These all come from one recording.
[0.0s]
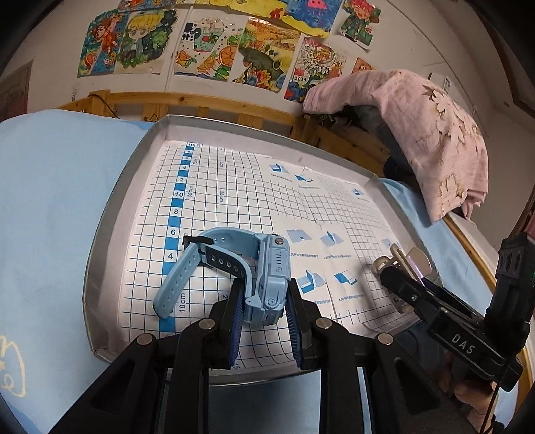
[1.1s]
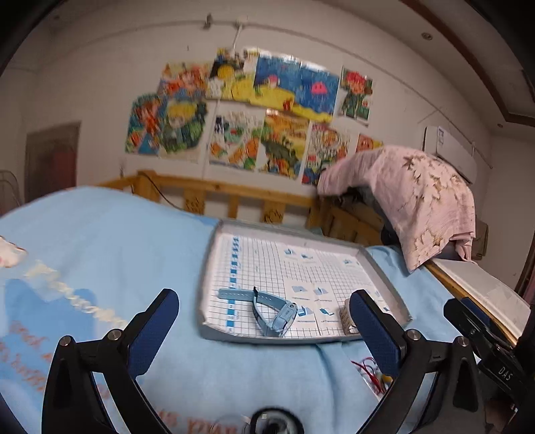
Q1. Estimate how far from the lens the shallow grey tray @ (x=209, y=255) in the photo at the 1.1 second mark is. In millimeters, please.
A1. 321 mm

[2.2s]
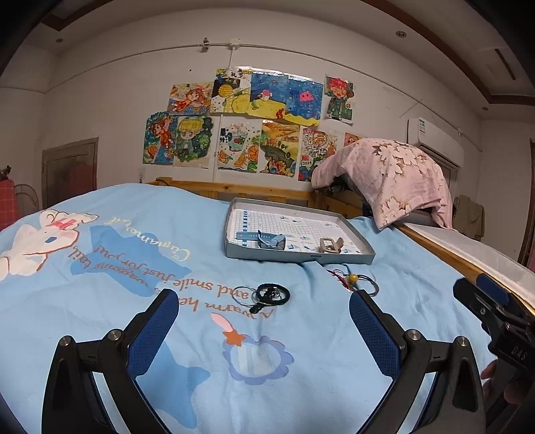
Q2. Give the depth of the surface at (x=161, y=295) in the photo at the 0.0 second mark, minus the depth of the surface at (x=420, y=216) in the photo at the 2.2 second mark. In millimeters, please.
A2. -582 mm

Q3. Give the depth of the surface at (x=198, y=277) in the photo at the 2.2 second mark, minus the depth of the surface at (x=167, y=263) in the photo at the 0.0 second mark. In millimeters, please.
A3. 183 mm

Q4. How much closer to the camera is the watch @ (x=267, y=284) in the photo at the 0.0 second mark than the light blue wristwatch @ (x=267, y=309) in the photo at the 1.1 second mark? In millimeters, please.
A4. 178 mm

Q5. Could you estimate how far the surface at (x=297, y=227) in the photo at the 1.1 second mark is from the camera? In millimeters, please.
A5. 1208 mm

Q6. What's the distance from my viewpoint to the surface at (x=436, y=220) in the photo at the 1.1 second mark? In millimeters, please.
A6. 416 mm

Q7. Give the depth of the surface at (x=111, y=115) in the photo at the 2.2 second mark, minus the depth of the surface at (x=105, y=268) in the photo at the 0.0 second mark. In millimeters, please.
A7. 951 mm

